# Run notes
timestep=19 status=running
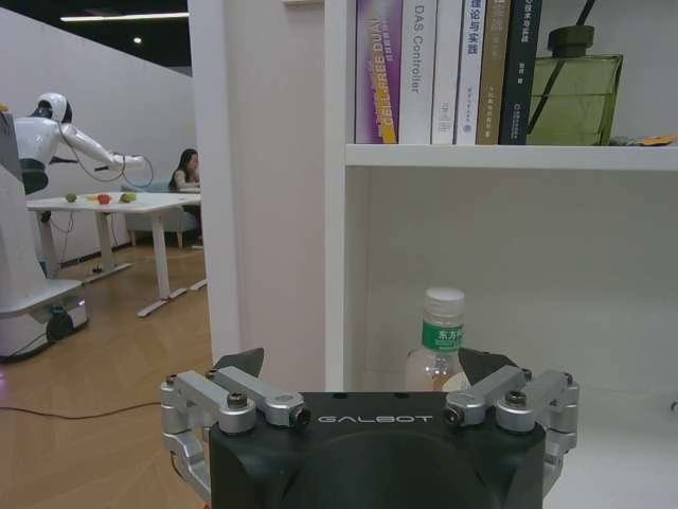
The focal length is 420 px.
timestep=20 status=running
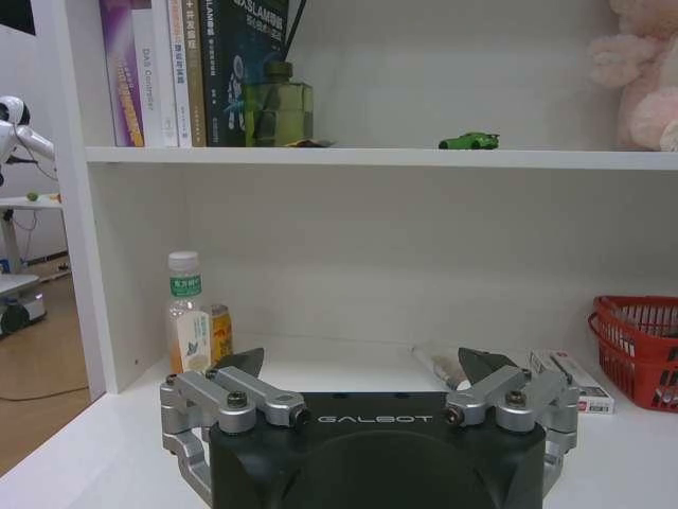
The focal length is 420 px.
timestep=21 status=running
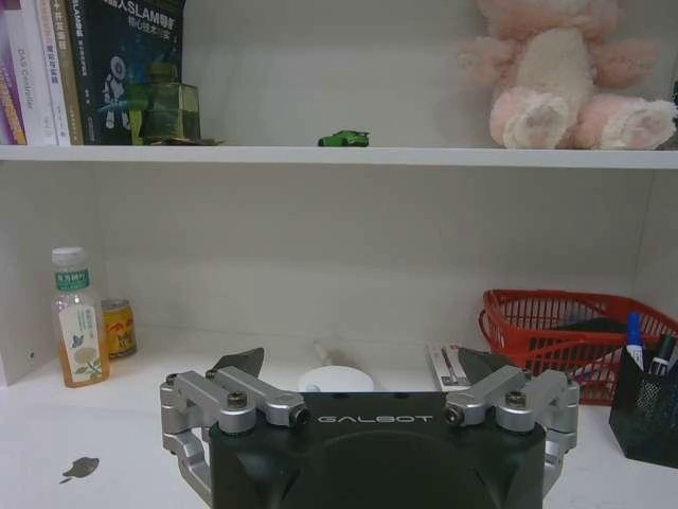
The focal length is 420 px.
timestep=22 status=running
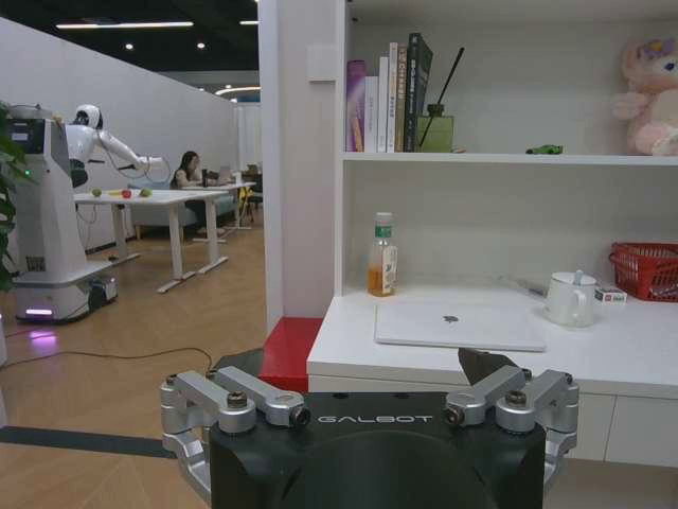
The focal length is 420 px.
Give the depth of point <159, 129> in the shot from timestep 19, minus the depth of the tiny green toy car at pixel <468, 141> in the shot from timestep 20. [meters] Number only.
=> 4.76
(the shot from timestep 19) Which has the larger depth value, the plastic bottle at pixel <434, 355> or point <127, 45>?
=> point <127, 45>
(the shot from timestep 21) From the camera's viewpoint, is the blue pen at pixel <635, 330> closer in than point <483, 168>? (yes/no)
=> yes
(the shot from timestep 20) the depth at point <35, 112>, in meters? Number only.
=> 4.11
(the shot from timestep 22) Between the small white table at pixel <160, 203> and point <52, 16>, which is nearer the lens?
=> small white table at pixel <160, 203>
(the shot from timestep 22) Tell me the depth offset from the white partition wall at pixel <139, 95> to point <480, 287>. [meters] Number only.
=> -4.27
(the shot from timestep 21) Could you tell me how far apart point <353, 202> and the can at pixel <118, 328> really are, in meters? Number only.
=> 0.44
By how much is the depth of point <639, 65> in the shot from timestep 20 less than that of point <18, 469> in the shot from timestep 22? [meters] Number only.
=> 0.95
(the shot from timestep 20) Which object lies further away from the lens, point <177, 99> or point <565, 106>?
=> point <565, 106>
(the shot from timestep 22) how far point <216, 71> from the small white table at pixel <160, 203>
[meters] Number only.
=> 3.63
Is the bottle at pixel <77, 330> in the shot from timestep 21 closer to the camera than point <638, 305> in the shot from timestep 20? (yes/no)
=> yes
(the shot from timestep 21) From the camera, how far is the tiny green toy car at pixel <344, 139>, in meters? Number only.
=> 0.56
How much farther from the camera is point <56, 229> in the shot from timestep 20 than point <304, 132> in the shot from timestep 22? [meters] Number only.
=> 3.17
